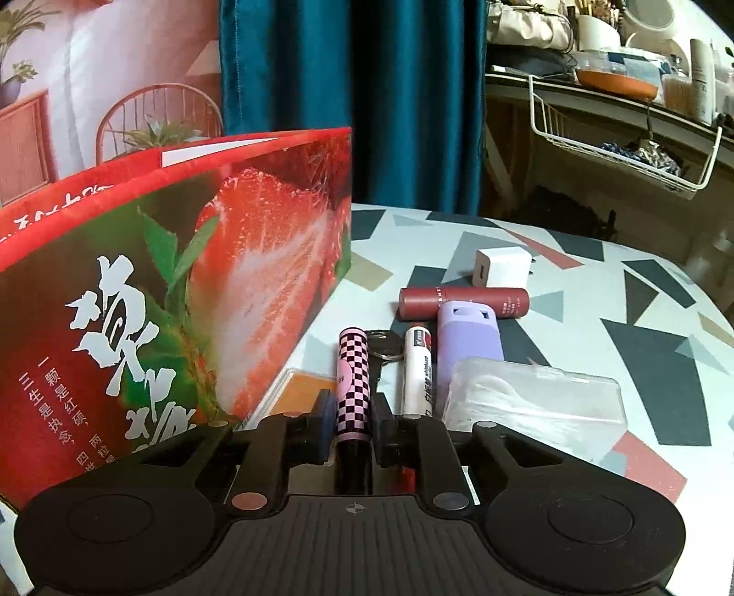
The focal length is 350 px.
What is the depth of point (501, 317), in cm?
25.7
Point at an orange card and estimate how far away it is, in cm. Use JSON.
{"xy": [298, 390], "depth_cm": 20.2}
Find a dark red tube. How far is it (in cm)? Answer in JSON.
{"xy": [463, 295], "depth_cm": 25.1}
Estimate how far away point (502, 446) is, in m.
0.074
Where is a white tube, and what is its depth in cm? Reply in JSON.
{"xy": [417, 372], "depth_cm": 19.0}
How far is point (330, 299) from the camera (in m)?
0.291
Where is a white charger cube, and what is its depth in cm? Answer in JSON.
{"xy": [502, 273], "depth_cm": 28.2}
